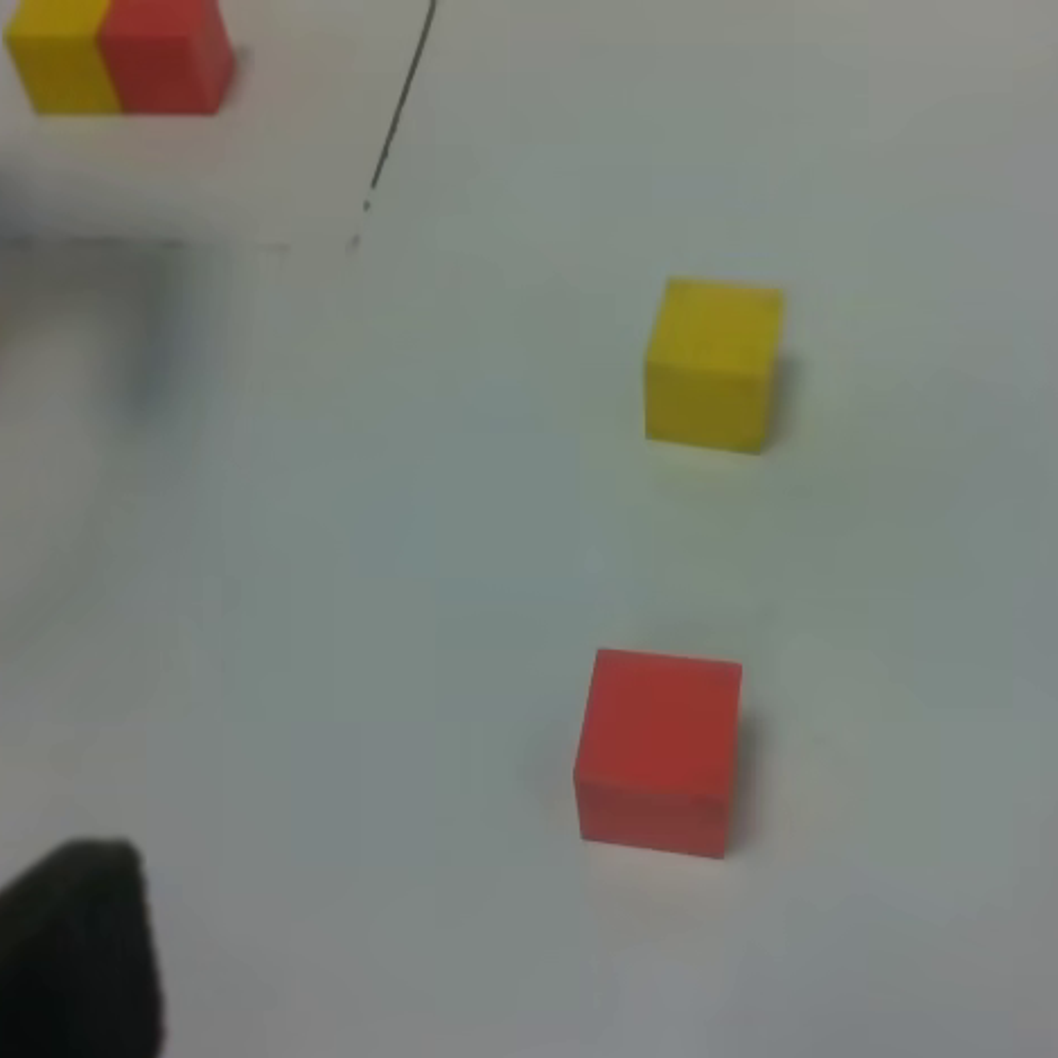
(1) How far does the red cube at x=662, y=752 lie from the point of view of this shot? Answer in m. Leave out the unit.
Solution: 0.356
(2) Please work out how wide the red cube at x=662, y=752 is. Answer in m. Leave out the unit.
Solution: 0.041
